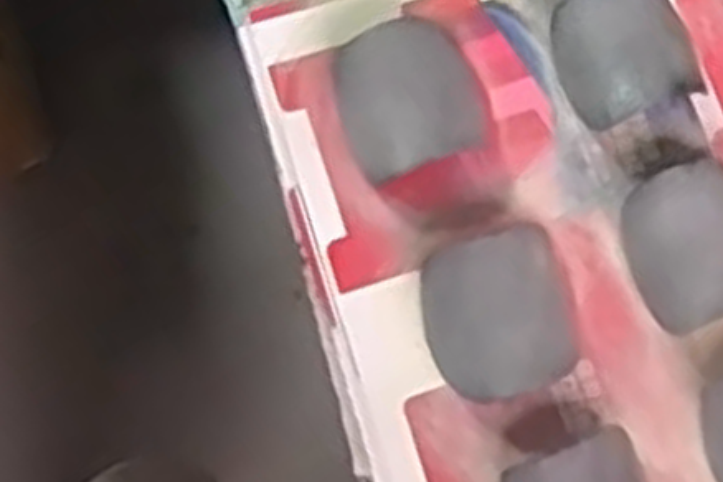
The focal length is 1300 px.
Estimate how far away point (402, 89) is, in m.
0.758
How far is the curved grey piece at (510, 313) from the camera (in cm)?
75.8
